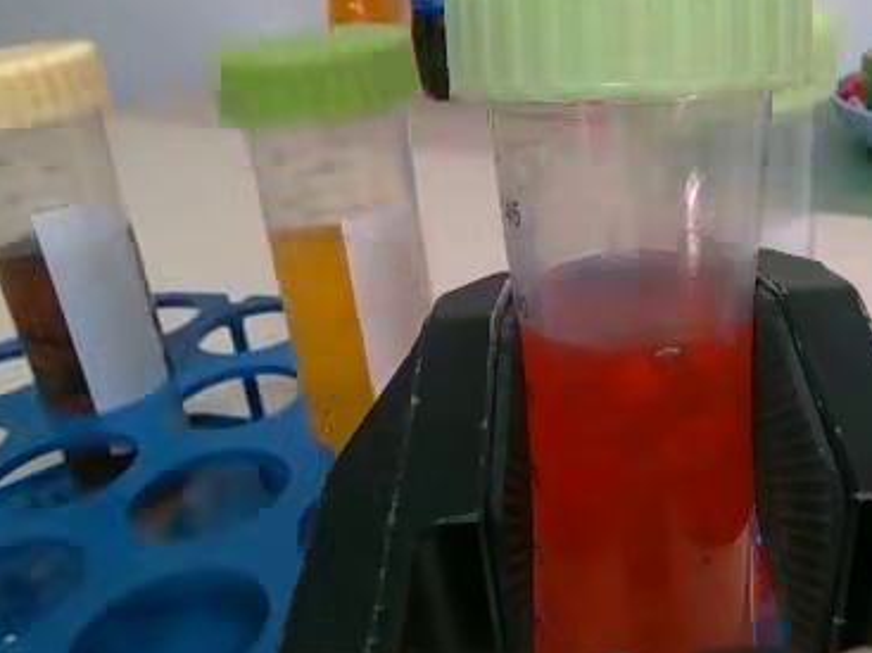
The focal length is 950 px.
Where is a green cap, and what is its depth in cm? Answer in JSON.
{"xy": [355, 72], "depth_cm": 16.2}
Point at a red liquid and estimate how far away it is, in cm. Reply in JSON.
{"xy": [640, 411], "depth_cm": 8.4}
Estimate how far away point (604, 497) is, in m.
0.089
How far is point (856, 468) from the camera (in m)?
0.066
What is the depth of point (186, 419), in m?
0.207
